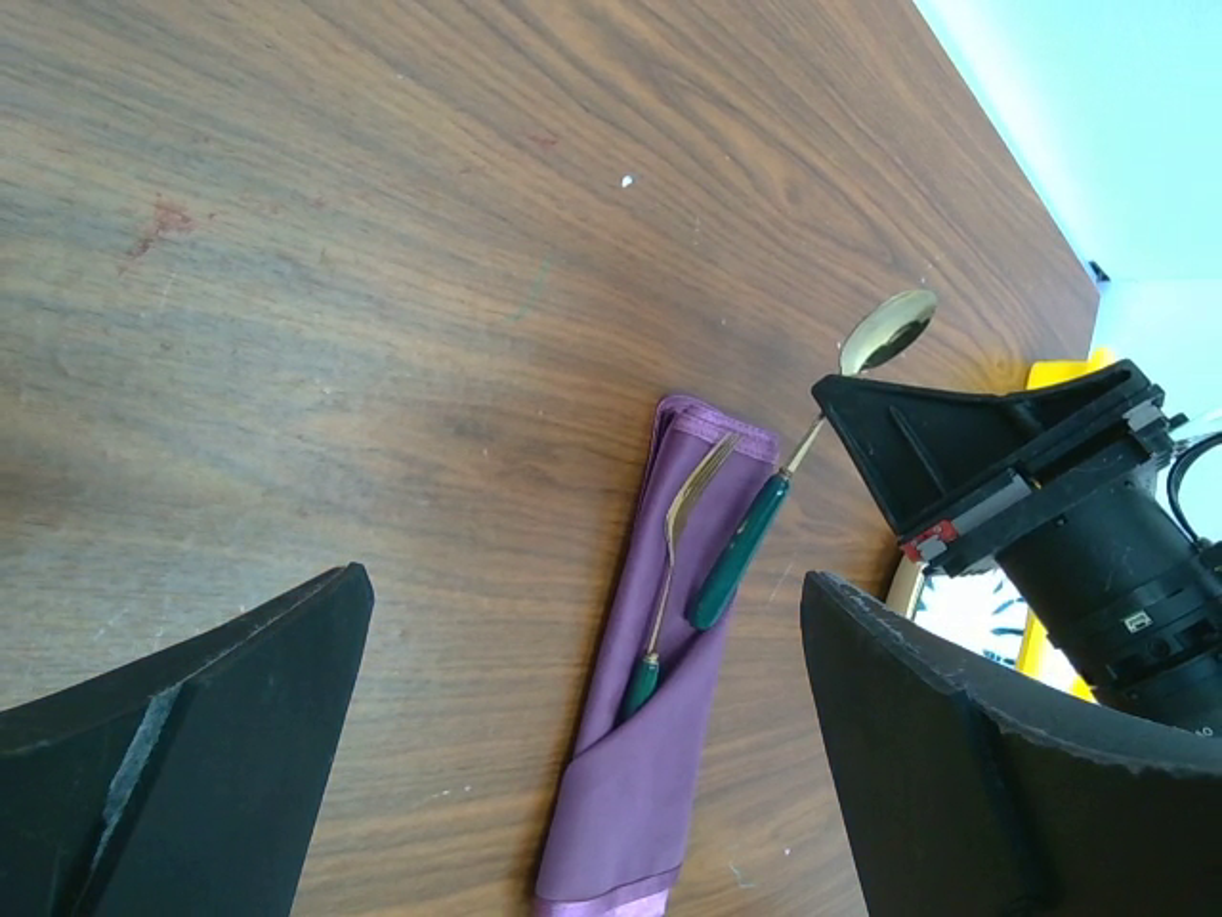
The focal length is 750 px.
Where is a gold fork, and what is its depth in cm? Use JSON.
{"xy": [646, 669], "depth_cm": 33.7}
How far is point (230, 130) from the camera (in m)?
0.206
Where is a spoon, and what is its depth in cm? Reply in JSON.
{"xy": [898, 323], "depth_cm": 31.9}
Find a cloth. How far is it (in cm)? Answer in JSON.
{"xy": [617, 839], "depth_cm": 32.8}
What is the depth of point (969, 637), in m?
0.591
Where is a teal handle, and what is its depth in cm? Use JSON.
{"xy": [718, 587], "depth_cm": 36.0}
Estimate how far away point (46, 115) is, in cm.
17.8
